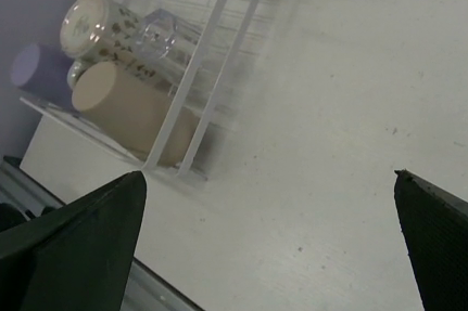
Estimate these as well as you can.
jaw tip to the tan tumbler distance:
32.5 centimetres
